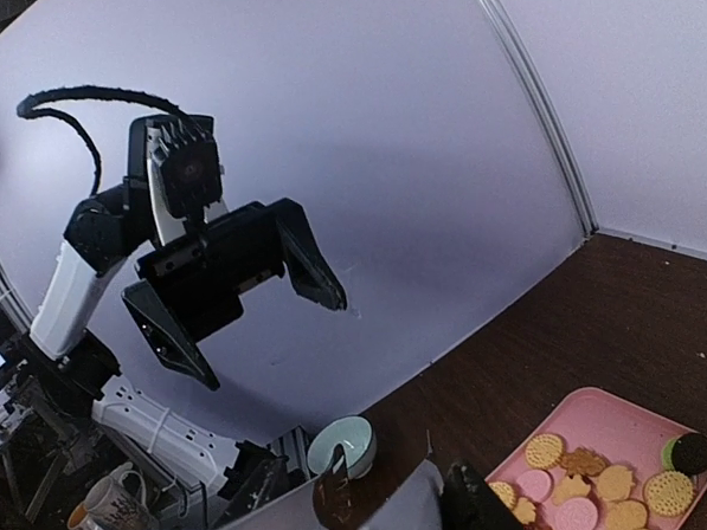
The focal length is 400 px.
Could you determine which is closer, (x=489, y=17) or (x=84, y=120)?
(x=84, y=120)

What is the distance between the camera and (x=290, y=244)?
0.830ft

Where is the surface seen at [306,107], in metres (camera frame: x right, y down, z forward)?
(-0.075, -0.248, 0.596)

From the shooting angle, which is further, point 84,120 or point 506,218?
point 506,218

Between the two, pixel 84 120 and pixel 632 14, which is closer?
pixel 632 14

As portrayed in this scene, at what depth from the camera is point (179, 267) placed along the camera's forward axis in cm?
24.7

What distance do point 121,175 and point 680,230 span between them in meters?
0.923

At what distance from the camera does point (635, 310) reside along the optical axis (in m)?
0.493

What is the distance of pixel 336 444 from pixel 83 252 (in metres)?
0.442

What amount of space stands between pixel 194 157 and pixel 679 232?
0.723 meters

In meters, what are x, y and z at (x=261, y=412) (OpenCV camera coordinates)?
(-0.171, 0.272, 0.697)

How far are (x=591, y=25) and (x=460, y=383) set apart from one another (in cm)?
60.1

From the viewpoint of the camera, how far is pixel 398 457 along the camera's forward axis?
53.3 cm

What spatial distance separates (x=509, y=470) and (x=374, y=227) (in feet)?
1.399

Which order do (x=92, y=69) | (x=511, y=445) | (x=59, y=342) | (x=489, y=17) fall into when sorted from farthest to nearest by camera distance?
(x=489, y=17) > (x=92, y=69) > (x=511, y=445) > (x=59, y=342)

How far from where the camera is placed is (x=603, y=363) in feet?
1.506

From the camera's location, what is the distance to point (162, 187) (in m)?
0.202

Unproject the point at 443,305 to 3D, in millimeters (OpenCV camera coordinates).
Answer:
(166, 75, 729)

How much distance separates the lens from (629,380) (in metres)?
0.409

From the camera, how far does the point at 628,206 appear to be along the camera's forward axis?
62.5 centimetres

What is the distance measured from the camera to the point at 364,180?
64.5cm

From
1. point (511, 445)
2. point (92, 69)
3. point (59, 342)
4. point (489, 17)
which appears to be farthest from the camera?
point (489, 17)

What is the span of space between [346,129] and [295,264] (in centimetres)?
40.9
